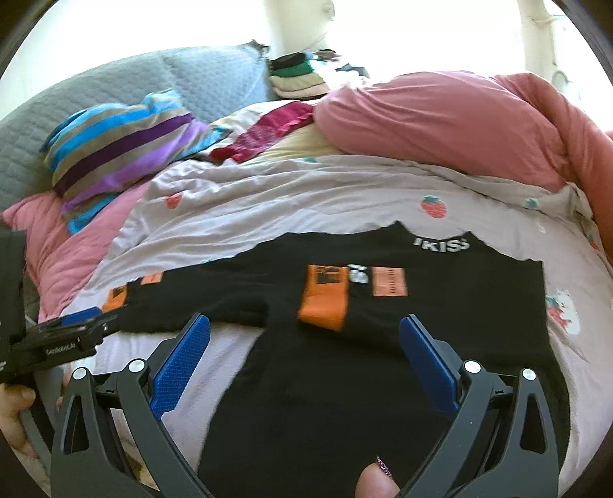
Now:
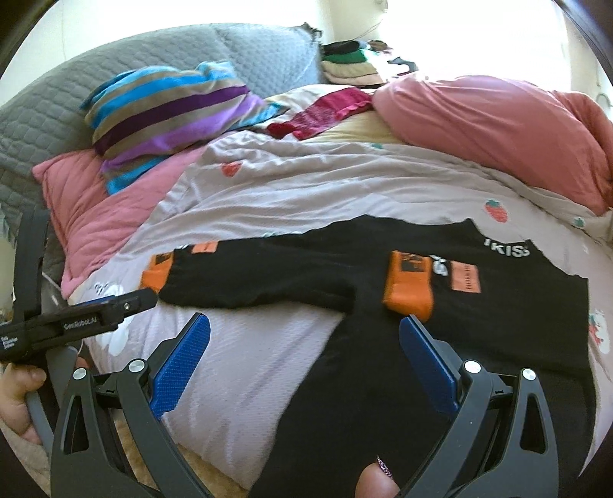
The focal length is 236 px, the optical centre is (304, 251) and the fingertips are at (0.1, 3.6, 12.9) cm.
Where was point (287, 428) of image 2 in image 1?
[215, 433]
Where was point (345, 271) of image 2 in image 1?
[263, 290]
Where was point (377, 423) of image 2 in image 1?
[293, 428]
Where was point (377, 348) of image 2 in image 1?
[291, 359]
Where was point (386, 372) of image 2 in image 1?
[300, 381]
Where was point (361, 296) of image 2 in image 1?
[276, 312]
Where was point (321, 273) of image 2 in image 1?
[242, 294]
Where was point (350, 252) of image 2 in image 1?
[271, 270]
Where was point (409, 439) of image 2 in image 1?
[327, 443]
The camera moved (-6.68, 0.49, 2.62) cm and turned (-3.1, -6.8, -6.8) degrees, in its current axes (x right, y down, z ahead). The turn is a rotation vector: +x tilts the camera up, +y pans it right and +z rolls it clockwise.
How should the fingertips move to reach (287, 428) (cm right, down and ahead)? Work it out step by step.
In image 1: (215, 433)
Lens distortion: too large to triangulate
Estimated depth ≈ 15.3 cm
Right of the camera ≈ -1.4 cm
Down from the camera ≈ 14.6 cm
Offset = (right, down, depth) - fingertips = (-1.4, 14.6, 15.3) - (0.1, 3.6, 12.9) = (-1.5, 11.0, 2.4) cm
Between the fingers? no
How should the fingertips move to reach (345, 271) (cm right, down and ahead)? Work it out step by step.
In image 1: (263, 290)
Lens distortion: small
Corrected for the turn = (263, 290) rotated by (3.1, 6.8, 6.8) degrees = (288, 273)
Shift in x = 288 - 345 = -57 px
Pixels from centre = 288 - 304 = -16 px
Depth = (focal length × move right - pixels from centre × move ahead) / shift = (236 × (-6.68) - (-16) × 2.62) / (-57) = (-1576.48 - (-41.92)) / (-57) = -1534.56 / (-57) = 26.9 cm
Right of the camera = (x - centre x) × depth / focal length = (345 - 304) × 26.9 / 236 = 4.7 cm
Down from the camera = (y - centre y) × depth / focal length = (271 - 251) × 26.9 / 236 = 2.3 cm
Offset = (right, down, depth) - fingertips = (4.7, 2.3, 26.9) - (0.1, 3.6, 12.9) = (4.6, -1.3, 14.0) cm
Between the fingers? no
